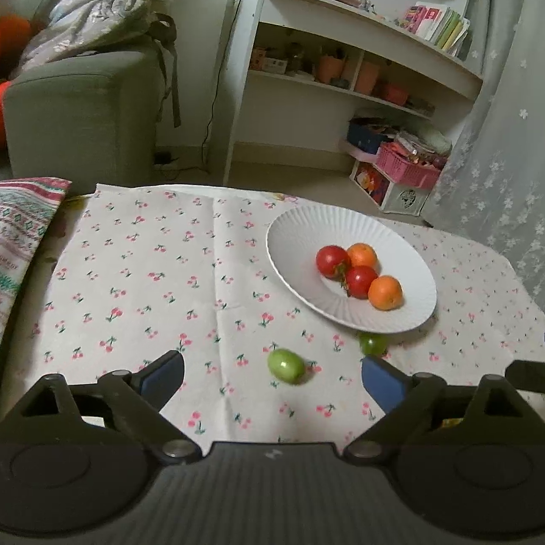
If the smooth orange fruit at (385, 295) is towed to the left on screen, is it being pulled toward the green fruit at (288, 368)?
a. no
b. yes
b
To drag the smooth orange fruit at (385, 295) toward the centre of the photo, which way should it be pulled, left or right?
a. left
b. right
a
